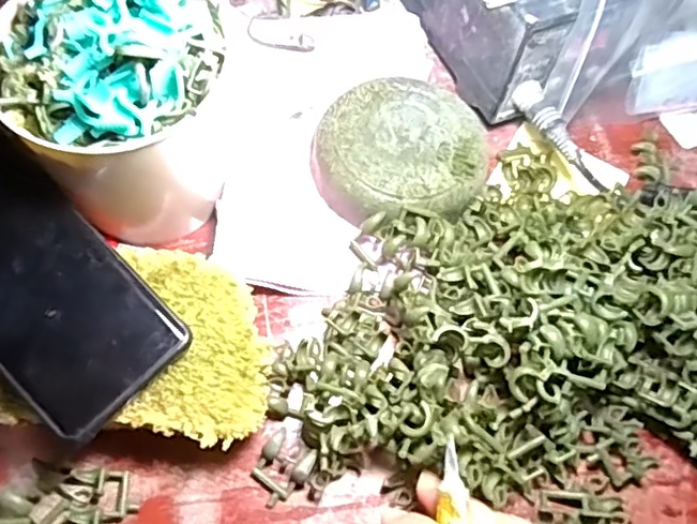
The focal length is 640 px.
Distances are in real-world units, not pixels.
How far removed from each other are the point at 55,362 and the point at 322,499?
5.89 inches

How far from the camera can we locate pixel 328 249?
1.284 feet

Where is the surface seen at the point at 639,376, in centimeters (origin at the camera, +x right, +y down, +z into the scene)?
(15.0, 5.9, 35.0)

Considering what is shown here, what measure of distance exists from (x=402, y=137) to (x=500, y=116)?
80 millimetres

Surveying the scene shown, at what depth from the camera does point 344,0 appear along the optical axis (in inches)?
17.73

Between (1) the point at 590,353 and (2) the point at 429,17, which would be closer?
(1) the point at 590,353

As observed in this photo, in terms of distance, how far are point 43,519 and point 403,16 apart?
401mm

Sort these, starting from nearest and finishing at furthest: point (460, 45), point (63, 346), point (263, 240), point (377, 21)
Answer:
point (63, 346) → point (263, 240) → point (460, 45) → point (377, 21)

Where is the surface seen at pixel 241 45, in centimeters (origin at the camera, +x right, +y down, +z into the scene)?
(-7.5, -15.0, 43.1)

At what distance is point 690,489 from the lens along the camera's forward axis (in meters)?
0.355

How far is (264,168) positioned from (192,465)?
180 millimetres

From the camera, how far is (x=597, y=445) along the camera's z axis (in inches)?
13.67

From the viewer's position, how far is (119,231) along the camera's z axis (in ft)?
1.199

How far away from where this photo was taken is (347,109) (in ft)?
1.289

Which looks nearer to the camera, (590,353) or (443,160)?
(590,353)

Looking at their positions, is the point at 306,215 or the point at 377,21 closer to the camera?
the point at 306,215

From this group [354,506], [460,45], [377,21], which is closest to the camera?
[354,506]

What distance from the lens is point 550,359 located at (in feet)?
1.054

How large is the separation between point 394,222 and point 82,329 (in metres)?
0.179

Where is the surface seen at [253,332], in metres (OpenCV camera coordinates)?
(-0.051, 0.037, 0.335)

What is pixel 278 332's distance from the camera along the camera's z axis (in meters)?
0.365

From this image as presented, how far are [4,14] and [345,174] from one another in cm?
19.8

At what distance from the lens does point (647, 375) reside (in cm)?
34.8
